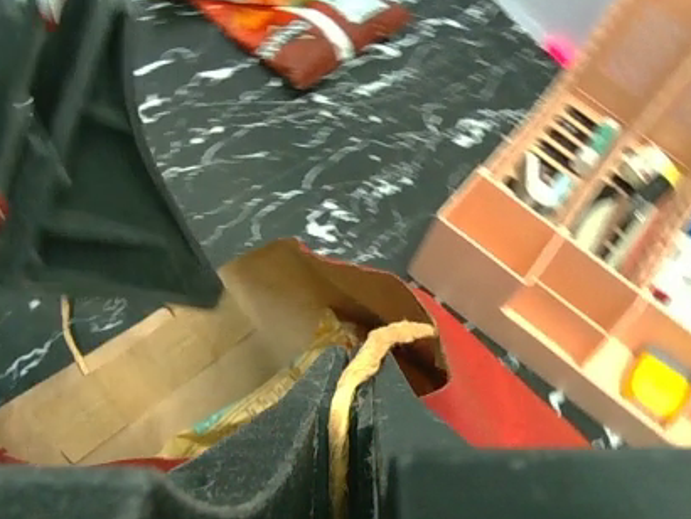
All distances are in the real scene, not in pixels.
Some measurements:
The direct distance between the spot at <396, 230> and the spot at <371, 396> works out to 48 centimeters.
Measured from the camera, the spot at <396, 230> is 59 centimeters away.
The spot at <91, 152> is at a depth of 22 centimeters.
The real-world distance between the spot at <49, 290> and the spot at <91, 152> is approximately 5 centimeters.
The camera depth at the spot at <371, 396> is 11 centimeters.
Measured from the camera, the spot at <514, 258> is 53 centimeters away.
